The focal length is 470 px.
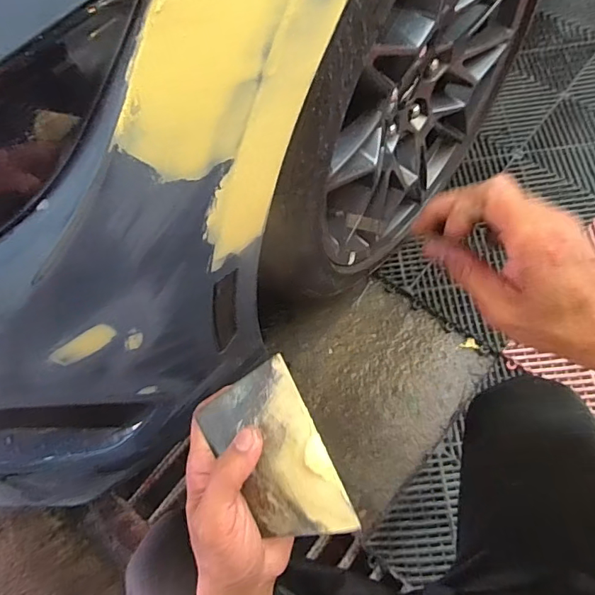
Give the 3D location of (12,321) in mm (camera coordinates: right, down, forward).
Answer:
(-186, 16, 312)

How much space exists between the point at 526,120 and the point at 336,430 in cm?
78.0

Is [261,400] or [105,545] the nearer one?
[261,400]

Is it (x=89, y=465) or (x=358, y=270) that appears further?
(x=358, y=270)

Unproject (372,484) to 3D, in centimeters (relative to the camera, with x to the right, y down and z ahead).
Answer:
(12.9, 31.8, 80.1)

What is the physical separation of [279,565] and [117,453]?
37.3 cm

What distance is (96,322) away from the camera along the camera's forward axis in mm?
364

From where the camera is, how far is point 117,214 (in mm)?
303

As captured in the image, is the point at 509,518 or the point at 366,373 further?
the point at 366,373

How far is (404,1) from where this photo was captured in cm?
52.2

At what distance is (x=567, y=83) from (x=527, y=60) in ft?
0.35

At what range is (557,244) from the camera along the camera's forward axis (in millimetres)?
267

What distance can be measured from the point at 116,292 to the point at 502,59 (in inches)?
29.83

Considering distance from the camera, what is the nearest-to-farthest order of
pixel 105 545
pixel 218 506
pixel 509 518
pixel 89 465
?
pixel 218 506 < pixel 509 518 < pixel 89 465 < pixel 105 545

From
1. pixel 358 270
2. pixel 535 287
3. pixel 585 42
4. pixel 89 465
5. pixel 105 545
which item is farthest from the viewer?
pixel 585 42

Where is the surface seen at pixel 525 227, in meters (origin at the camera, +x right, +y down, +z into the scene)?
(0.132, -0.041, 0.270)

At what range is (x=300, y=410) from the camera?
1.025 ft

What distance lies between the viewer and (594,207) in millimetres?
934

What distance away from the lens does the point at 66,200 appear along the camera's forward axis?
0.934 ft

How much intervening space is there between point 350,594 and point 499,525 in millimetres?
192

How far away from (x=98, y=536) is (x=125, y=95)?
2.782 ft

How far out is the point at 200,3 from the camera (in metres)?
0.26

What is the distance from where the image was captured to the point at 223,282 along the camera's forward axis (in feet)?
1.43
